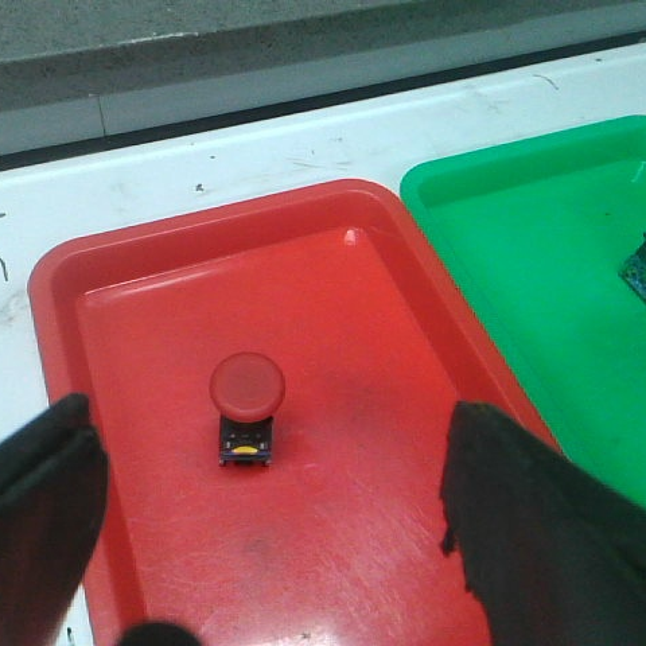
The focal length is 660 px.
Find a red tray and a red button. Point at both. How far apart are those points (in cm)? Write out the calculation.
Red tray: at (311, 548), depth: about 35.7 cm
Red button: at (248, 384), depth: about 33.0 cm
Offset in the image plane: about 9.7 cm
Depth offset = 35.7 - 33.0 = 2.7 cm
Distance = sqrt(offset in the image plane^2 + depth offset^2) = sqrt(9.7^2 + 2.7^2) = 10.1 cm
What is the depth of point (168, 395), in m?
0.406
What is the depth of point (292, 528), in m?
0.362
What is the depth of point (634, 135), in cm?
55.0
